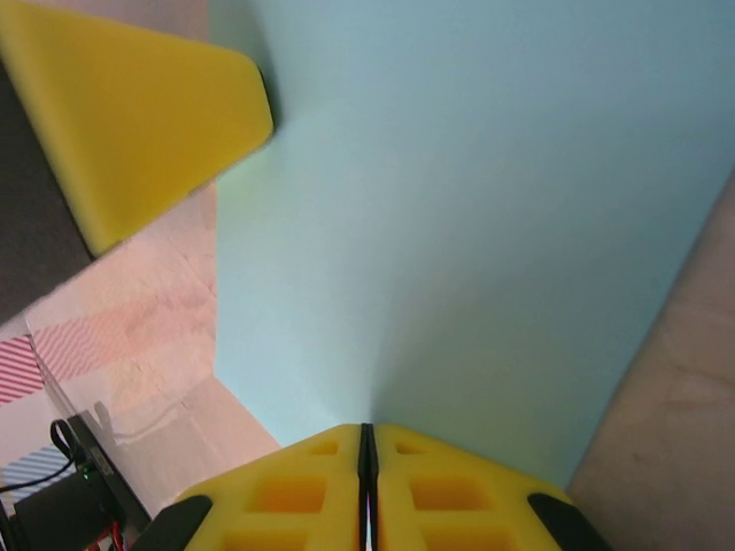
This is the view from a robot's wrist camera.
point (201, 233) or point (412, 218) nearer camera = Point (412, 218).
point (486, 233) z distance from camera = 6.2cm.
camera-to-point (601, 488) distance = 6.1cm.
